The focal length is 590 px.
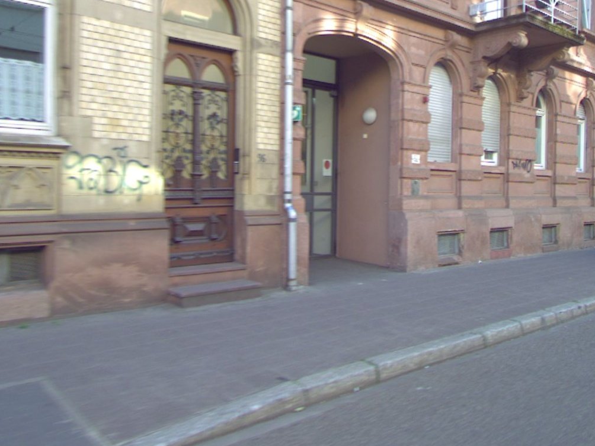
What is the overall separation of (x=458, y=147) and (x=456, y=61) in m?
1.56

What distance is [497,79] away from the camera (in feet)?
40.4

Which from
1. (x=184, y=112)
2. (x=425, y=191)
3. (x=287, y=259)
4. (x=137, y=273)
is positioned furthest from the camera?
(x=425, y=191)

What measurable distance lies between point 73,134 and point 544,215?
10646 millimetres

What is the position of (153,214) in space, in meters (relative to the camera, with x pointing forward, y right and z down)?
(6.80, -1.68, -0.10)

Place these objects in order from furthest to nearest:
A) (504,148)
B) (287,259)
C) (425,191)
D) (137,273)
1. (504,148)
2. (425,191)
3. (287,259)
4. (137,273)

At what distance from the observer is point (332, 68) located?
1126cm

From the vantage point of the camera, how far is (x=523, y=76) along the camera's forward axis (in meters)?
12.5

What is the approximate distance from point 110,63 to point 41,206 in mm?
1675

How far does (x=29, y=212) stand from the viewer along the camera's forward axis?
5910mm

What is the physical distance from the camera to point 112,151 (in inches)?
254

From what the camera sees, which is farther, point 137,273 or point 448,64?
point 448,64

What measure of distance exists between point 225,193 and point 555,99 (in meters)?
10.2

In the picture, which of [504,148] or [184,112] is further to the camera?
[504,148]

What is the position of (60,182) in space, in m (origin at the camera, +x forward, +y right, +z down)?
(6.11, -2.50, -0.41)

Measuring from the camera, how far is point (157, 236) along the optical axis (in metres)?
6.77

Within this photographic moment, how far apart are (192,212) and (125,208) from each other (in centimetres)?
108

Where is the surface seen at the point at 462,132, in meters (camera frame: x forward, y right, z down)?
(11.27, 3.14, -1.66)

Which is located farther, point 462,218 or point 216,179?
point 462,218

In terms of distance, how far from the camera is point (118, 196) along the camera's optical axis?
6527 millimetres

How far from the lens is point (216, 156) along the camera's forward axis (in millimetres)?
7632

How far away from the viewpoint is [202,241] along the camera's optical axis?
760 centimetres

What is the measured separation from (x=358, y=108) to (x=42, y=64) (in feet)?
19.9
